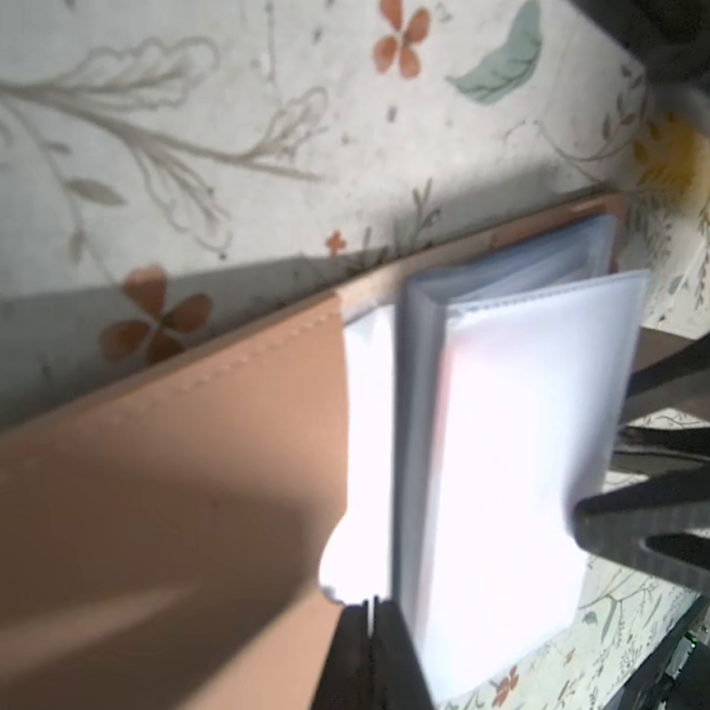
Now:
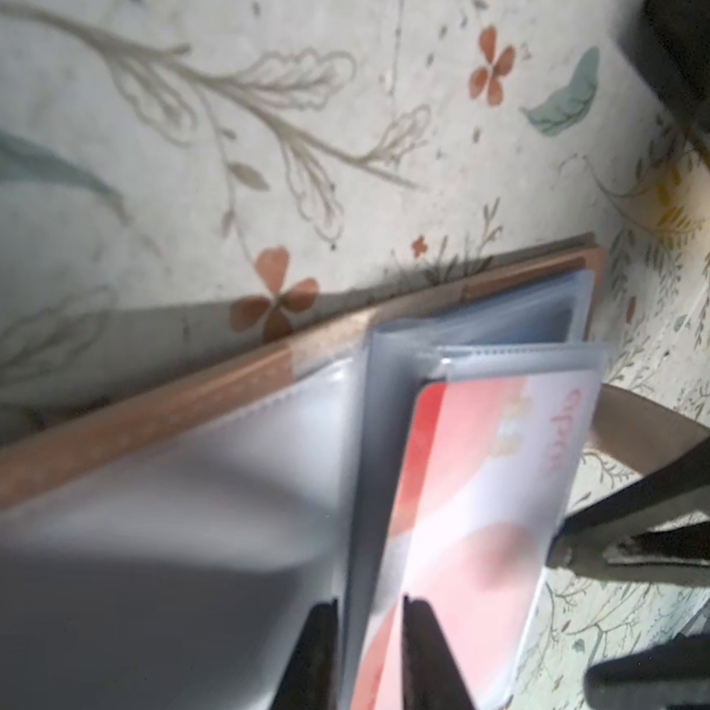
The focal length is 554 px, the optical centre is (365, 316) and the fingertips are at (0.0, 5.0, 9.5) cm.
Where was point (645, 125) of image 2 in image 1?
[608, 78]
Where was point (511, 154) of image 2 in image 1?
[439, 129]
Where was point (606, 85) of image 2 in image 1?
[554, 40]
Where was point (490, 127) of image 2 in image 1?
[408, 102]
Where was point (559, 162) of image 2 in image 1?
[504, 131]
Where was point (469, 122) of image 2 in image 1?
[380, 100]
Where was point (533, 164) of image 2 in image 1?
[470, 137]
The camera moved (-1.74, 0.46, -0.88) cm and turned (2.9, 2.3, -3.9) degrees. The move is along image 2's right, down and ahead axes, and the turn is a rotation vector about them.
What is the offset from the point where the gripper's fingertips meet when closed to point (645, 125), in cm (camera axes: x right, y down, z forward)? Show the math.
Same point in image 1: (608, 78)
Lens distortion: small
Corrected for the turn = (608, 78) rotated by (-2.9, -2.3, 3.9) degrees = (592, 130)
Shift in x = 592 - 645 = -53 px
Pixels from centre = 592 - 365 = 227 px
Depth = (focal length · move right - pixels from centre · move ahead) / shift = (554 · (-1.74) - 227 · (-0.88)) / (-53) = (-963.96 - (-199.76)) / (-53) = -764.2 / (-53) = 14.4 cm
Right of the camera ≈ 7.3 cm
Down from the camera ≈ -4.7 cm
Offset = (right, down, depth) - fingertips = (7.3, -4.7, 14.4) - (0.0, 5.0, 9.5) = (7.3, -9.7, 4.9) cm
Between the fingers? no
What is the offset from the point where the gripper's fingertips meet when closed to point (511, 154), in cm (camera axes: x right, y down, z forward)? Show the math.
Same point in image 1: (439, 129)
Lens distortion: small
Corrected for the turn = (439, 129) rotated by (-2.9, -2.3, 3.9) degrees = (427, 165)
Shift in x = 427 - 511 = -84 px
Pixels from centre = 427 - 365 = 62 px
Depth = (focal length · move right - pixels from centre · move ahead) / shift = (554 · (-1.74) - 62 · (-0.88)) / (-84) = (-963.96 - (-54.56)) / (-84) = -909.4 / (-84) = 10.8 cm
Right of the camera ≈ 2.8 cm
Down from the camera ≈ -3.0 cm
Offset = (right, down, depth) - fingertips = (2.8, -3.0, 10.8) - (0.0, 5.0, 9.5) = (2.8, -8.0, 1.3) cm
Between the fingers? no
